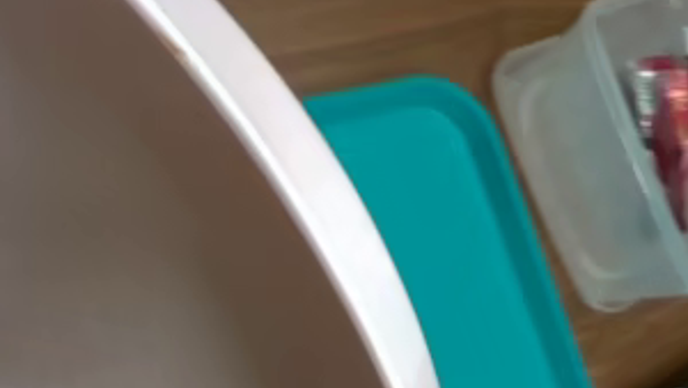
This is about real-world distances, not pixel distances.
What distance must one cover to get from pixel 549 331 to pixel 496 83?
16.7 centimetres

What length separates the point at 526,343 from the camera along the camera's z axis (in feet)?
1.501

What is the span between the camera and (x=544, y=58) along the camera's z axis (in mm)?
454

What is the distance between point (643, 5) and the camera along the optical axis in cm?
43.4

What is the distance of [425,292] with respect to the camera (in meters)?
0.437

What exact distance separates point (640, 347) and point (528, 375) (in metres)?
0.105

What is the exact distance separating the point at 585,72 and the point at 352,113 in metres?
0.136

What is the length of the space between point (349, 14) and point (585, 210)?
0.191 m

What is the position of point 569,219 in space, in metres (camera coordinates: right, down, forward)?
(0.153, 0.017, 0.491)

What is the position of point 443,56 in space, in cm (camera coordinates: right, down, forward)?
(6.6, -8.9, 49.3)

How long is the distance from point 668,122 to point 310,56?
10.30 inches

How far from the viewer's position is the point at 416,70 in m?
0.482

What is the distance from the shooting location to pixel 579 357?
454 millimetres

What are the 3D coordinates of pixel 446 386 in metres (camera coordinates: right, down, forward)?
(0.060, 0.113, 0.427)

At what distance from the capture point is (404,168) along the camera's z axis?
0.455 metres

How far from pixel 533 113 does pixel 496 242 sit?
0.291 feet

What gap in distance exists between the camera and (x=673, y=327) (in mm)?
515

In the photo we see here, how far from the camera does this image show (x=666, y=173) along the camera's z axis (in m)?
0.514
